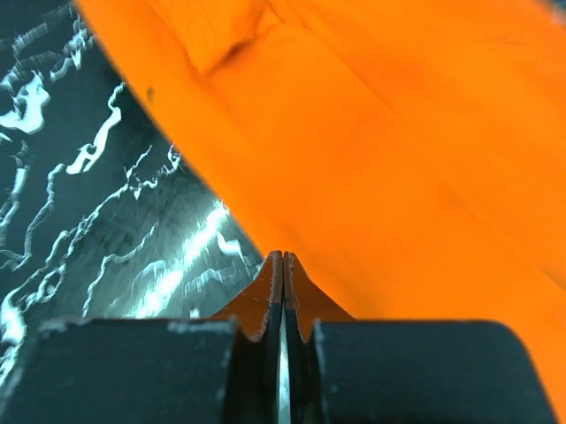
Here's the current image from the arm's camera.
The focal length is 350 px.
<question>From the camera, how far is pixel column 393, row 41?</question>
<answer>19.3 centimeters</answer>
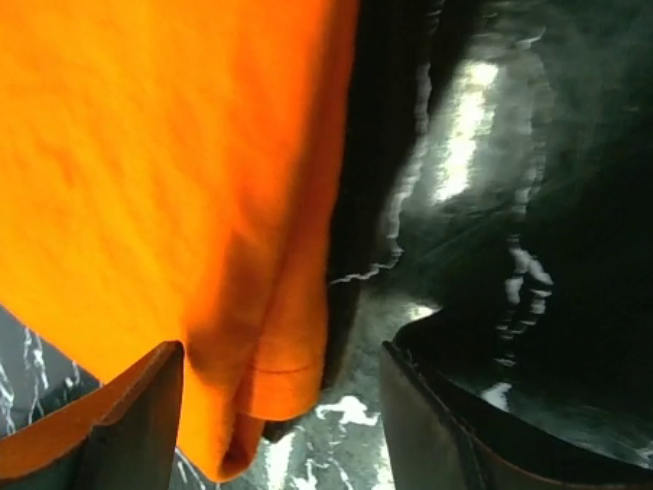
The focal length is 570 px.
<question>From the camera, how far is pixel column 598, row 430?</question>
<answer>12.4 centimeters</answer>
